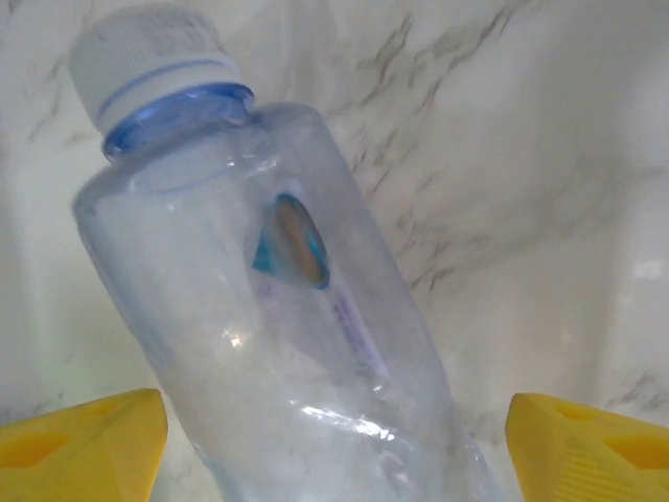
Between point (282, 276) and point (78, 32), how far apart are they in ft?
0.309

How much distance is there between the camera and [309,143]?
12.0cm

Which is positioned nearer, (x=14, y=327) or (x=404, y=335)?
(x=404, y=335)

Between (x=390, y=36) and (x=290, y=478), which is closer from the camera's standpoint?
(x=390, y=36)

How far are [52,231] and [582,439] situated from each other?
0.509 ft

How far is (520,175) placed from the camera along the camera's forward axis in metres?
0.103

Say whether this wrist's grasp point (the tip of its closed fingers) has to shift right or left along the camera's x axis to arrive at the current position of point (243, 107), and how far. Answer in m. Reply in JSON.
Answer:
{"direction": "left", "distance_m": 0.026}

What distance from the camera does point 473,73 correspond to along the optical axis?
0.333 feet

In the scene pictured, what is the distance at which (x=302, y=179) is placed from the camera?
0.122m

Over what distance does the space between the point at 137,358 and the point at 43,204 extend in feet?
0.194

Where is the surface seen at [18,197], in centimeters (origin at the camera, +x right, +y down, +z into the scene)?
(-10.5, -1.9, 13.5)

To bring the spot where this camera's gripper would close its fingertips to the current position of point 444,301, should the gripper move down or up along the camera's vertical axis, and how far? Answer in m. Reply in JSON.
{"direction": "up", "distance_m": 0.023}

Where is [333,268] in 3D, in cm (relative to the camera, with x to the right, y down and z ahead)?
(0.0, 0.4, 12.4)

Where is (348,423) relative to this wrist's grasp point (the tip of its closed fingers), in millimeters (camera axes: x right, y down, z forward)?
(4, 16, 32)

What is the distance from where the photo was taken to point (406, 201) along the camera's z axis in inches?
4.33

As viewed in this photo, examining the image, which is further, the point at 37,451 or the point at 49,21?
the point at 49,21

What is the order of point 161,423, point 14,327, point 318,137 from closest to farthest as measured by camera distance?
1. point 161,423
2. point 318,137
3. point 14,327

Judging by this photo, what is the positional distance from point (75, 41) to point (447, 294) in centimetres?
13.0

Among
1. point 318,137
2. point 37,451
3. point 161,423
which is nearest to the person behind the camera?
point 37,451

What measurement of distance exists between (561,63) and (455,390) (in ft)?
0.290

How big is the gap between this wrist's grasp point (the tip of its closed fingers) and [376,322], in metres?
0.036

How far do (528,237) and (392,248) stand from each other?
3.5 centimetres

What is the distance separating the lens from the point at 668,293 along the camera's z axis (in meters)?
0.101

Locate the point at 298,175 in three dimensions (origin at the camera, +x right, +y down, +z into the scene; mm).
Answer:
(-11, -24, 122)

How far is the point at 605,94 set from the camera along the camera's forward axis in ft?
0.316

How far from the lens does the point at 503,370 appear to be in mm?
112

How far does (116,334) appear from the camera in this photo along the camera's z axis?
0.136 meters
